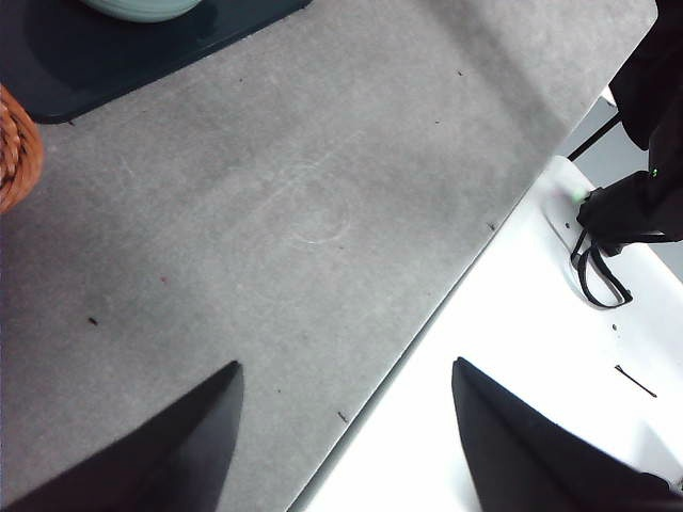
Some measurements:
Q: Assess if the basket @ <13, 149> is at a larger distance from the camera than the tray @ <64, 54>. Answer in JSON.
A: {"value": false}
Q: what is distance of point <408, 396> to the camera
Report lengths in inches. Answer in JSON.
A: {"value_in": 13.5}
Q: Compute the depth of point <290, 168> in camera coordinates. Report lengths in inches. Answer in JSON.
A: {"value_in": 14.0}
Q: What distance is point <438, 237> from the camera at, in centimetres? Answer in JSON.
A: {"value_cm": 40.2}
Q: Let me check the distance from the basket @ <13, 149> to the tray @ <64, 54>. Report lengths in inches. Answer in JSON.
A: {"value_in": 4.6}
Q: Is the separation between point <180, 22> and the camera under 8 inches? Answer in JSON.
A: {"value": false}
